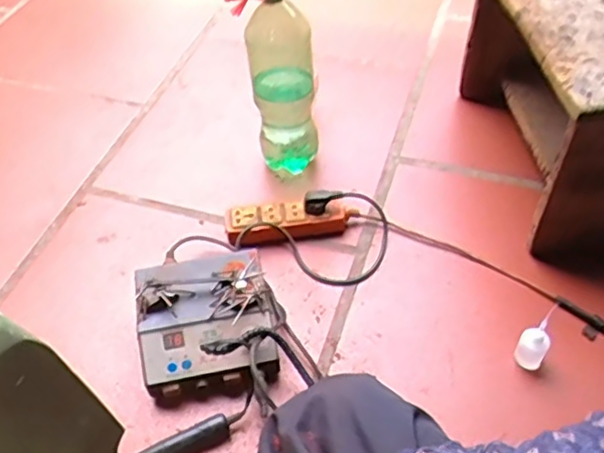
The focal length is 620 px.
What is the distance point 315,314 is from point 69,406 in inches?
20.95

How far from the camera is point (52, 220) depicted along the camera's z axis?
1.013m

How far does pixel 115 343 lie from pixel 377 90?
2.162 feet

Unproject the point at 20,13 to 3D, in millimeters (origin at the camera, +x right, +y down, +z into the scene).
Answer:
(-635, -481, 1388)

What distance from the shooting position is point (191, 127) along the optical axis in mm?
1129

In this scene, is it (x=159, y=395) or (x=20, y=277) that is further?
(x=20, y=277)

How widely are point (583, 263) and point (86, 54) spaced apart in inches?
40.73

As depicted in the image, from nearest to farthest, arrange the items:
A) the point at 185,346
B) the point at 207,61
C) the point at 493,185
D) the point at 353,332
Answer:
1. the point at 185,346
2. the point at 353,332
3. the point at 493,185
4. the point at 207,61

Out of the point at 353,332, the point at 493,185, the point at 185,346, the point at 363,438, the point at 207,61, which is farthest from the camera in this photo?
the point at 207,61

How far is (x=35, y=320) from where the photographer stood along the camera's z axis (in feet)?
2.957

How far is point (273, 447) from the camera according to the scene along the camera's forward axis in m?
0.581

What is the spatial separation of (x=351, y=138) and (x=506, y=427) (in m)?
0.573

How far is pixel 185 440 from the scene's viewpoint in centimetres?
75.2

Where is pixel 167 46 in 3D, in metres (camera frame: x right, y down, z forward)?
(-0.287, -0.384, 1.320)

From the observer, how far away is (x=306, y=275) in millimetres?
938

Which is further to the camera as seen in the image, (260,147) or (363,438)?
(260,147)

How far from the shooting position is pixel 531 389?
0.817 metres

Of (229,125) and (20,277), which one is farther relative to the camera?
(229,125)

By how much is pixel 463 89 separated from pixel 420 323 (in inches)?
17.07

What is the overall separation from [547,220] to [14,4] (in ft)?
4.101

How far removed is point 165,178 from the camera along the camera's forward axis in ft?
3.492

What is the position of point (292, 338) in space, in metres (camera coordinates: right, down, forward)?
(-0.012, 0.151, 0.841)

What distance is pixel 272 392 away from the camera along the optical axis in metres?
0.817
